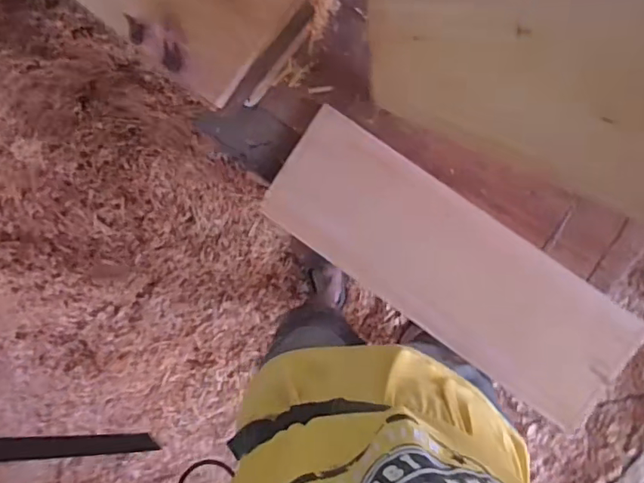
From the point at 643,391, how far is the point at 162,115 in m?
1.45

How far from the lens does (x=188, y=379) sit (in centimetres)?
154.3

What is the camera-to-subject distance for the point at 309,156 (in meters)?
0.80

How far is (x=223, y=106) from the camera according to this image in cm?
71.2

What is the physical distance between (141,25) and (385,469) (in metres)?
0.62

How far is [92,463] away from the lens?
1.70 m

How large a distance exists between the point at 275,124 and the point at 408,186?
23.0cm

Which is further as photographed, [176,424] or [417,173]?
[176,424]

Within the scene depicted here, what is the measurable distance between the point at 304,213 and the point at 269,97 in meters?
0.19

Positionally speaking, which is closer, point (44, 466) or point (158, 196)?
point (158, 196)

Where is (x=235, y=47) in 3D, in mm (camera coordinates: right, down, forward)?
(-110, -249, 688)

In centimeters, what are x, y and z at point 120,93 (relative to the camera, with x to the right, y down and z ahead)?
(-51.5, -38.1, 139.9)

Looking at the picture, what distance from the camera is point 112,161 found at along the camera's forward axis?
1.45 m

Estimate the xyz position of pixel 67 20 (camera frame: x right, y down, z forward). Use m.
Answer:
(-0.602, -0.525, 1.304)

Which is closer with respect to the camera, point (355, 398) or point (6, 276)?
point (355, 398)

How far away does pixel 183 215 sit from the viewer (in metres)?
1.50

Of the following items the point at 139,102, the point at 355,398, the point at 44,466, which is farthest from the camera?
the point at 44,466

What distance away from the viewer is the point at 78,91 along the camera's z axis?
137.8 cm

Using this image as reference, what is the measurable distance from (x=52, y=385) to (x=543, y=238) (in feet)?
4.82

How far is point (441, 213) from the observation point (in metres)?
0.75

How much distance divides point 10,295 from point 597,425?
5.236 feet

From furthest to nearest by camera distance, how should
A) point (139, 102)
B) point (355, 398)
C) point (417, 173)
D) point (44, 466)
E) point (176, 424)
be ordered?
point (44, 466) → point (176, 424) → point (139, 102) → point (417, 173) → point (355, 398)

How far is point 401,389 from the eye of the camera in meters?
0.53
